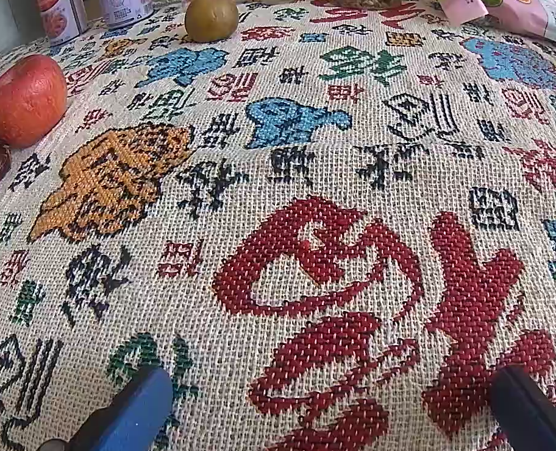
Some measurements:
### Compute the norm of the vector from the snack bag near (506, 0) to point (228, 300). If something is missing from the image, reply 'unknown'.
0.362 metres

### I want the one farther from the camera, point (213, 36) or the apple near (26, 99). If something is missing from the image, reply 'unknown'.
point (213, 36)

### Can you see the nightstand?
nope

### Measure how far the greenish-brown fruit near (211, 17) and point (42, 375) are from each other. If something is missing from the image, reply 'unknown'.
0.282 metres

